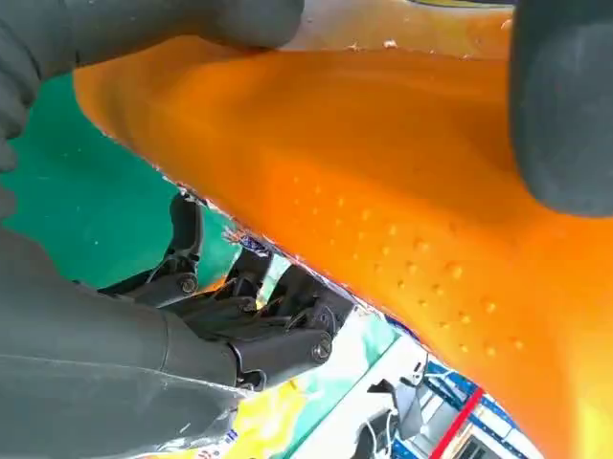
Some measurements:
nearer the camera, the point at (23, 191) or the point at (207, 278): The point at (23, 191)
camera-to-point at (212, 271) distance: 354 mm
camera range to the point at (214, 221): 327 mm
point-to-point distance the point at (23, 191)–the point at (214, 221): 137 mm
